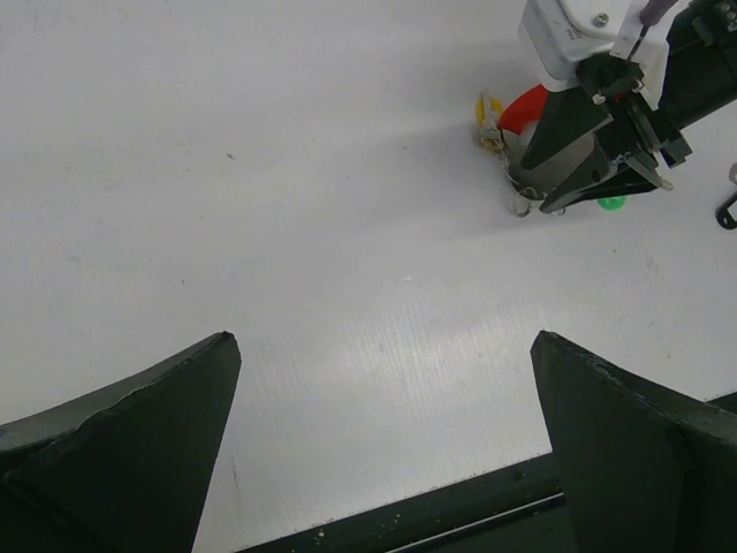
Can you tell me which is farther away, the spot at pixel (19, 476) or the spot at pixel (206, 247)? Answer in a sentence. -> In terms of distance to the camera, between the spot at pixel (19, 476) and the spot at pixel (206, 247) the larger belongs to the spot at pixel (206, 247).
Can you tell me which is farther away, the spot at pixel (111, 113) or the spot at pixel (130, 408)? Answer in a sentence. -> In terms of distance to the camera, between the spot at pixel (111, 113) and the spot at pixel (130, 408) the larger belongs to the spot at pixel (111, 113).
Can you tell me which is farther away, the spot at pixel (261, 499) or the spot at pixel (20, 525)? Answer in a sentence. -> In terms of distance to the camera, between the spot at pixel (261, 499) and the spot at pixel (20, 525) the larger belongs to the spot at pixel (261, 499).
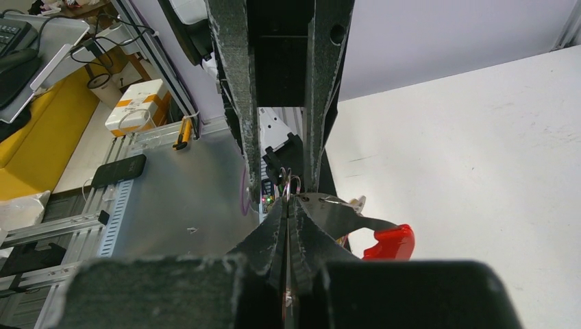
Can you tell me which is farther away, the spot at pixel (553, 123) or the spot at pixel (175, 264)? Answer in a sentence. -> In terms of distance to the camera, between the spot at pixel (553, 123) and the spot at pixel (175, 264) the larger belongs to the spot at pixel (553, 123).
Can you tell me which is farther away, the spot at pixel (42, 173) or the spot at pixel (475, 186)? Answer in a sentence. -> In terms of distance to the camera, between the spot at pixel (42, 173) and the spot at pixel (475, 186) the larger belongs to the spot at pixel (42, 173).
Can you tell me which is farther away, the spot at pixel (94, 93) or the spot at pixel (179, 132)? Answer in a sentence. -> In terms of distance to the camera, between the spot at pixel (94, 93) and the spot at pixel (179, 132) the larger belongs to the spot at pixel (94, 93).
